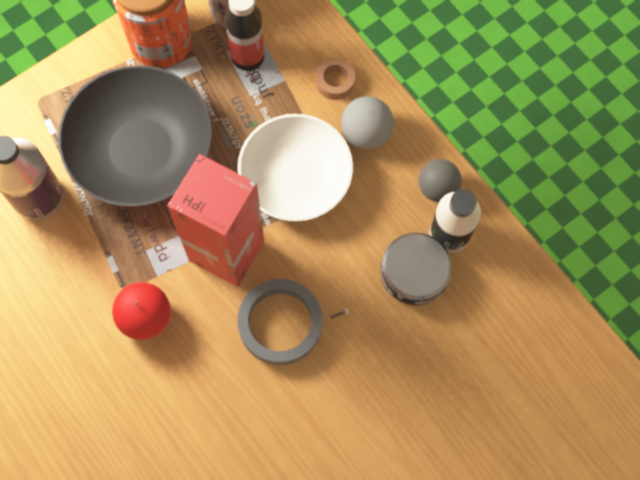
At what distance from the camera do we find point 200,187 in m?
1.060

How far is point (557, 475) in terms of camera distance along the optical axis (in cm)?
117.3

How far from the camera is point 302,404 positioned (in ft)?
3.920

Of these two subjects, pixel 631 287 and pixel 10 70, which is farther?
pixel 10 70

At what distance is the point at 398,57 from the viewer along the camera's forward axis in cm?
227.8

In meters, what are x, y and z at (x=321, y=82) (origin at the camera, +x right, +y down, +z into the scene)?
(0.002, -0.204, 1.304)

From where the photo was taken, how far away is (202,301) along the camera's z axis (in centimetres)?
123.2

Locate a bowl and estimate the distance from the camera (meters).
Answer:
(297, 166), 1.283 meters

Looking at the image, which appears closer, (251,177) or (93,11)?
(251,177)

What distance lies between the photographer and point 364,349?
121.6 cm

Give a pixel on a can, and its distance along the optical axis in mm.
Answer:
(416, 268), 1212 mm

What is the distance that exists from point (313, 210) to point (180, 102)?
222 millimetres

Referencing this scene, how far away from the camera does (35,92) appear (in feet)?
4.316

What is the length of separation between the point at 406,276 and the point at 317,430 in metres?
0.211

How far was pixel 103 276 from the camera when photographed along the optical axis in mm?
1240

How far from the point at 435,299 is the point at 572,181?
3.484ft

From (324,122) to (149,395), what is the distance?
39.8 centimetres

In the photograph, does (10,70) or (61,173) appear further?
(10,70)

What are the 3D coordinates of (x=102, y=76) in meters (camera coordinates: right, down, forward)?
(-0.274, -0.206, 1.272)
